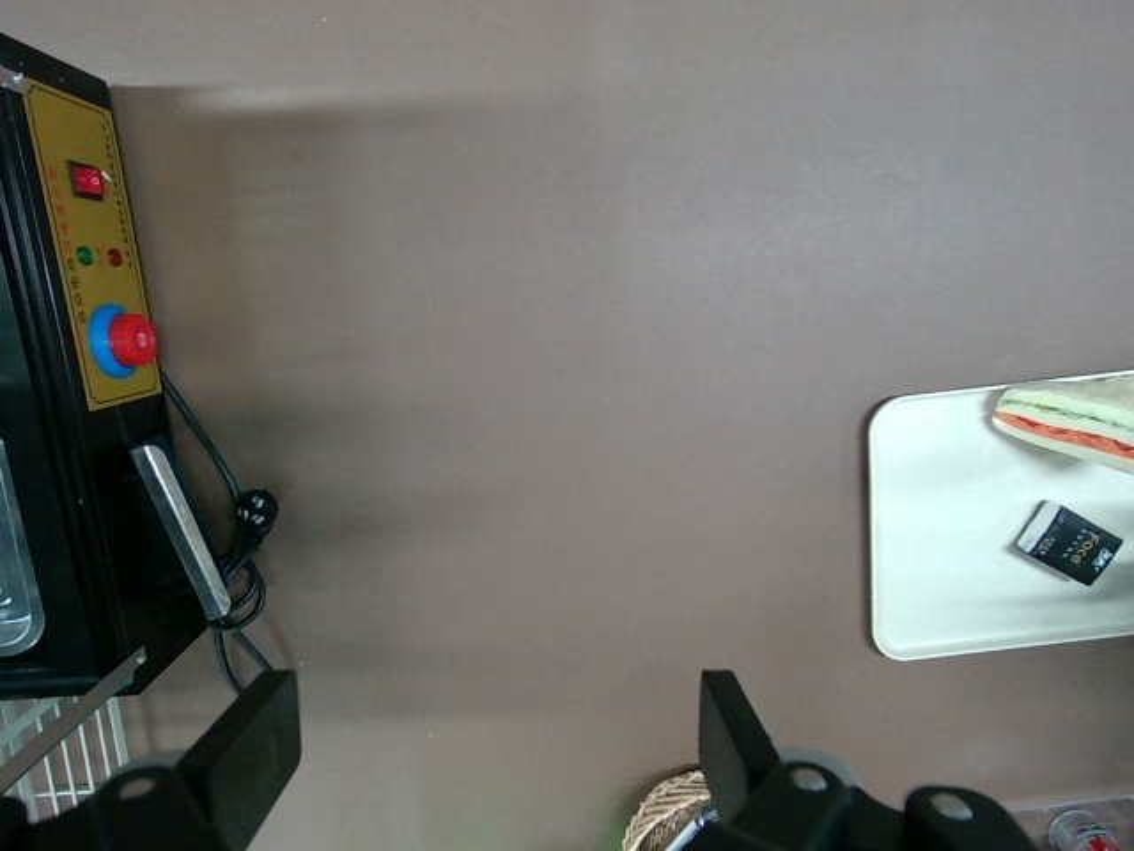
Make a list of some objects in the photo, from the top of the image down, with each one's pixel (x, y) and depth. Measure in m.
- sandwich: [1085, 419]; 0.534 m
- white rectangular tray: [950, 493]; 0.631 m
- small black box: [1058, 538]; 0.621 m
- white wire rack: [55, 754]; 0.633 m
- wicker basket: [674, 804]; 0.647 m

